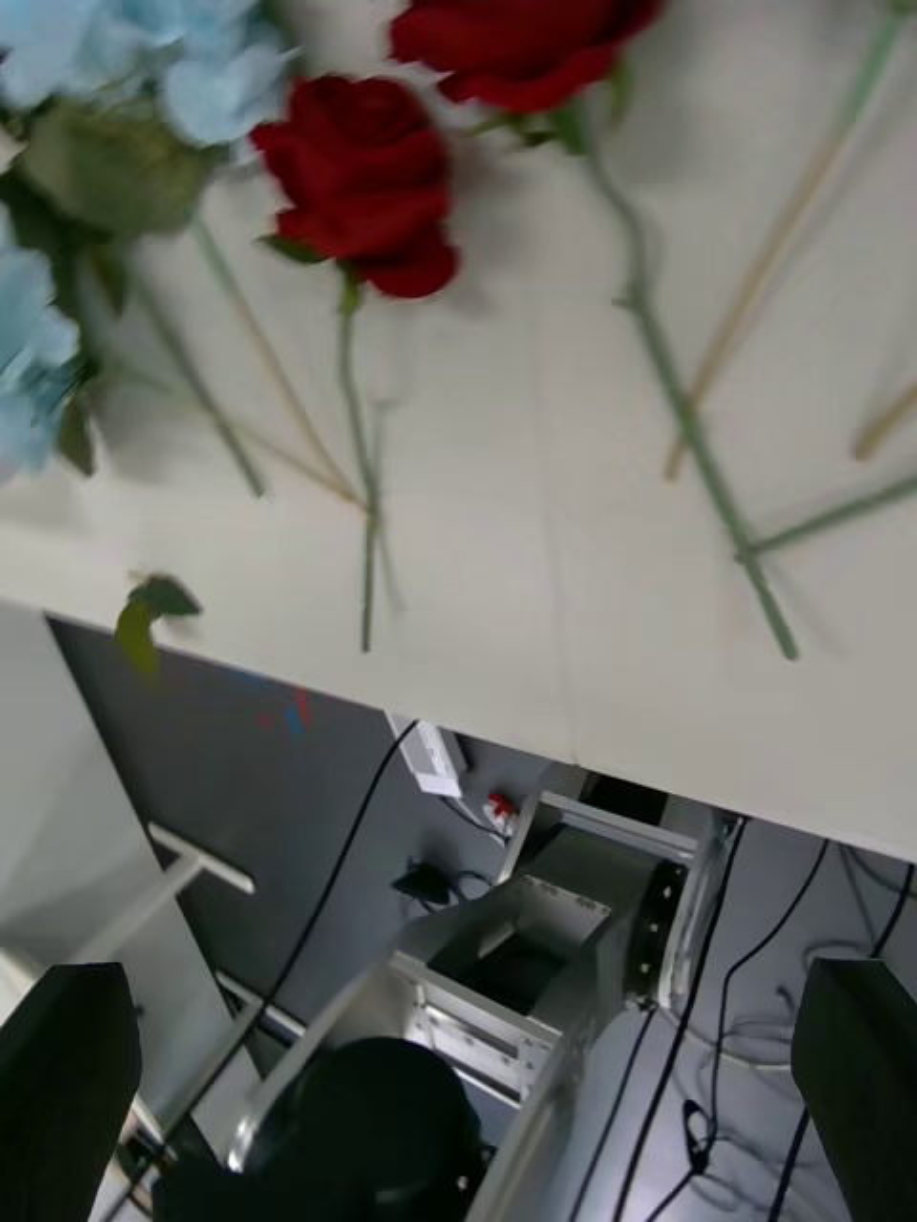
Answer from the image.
For my lab report, what is the width of the red rose at 371,176 in inches? Use a full sentence.
Answer: The estimated width of the red rose at 371,176 is 2.6 in.
If I'm looking through this camera, how far away is the red rose at 371,176 in inches? Use a full sentence.
Answer: Relative to the camera, the red rose at 371,176 sits at a depth of 11.1 in.
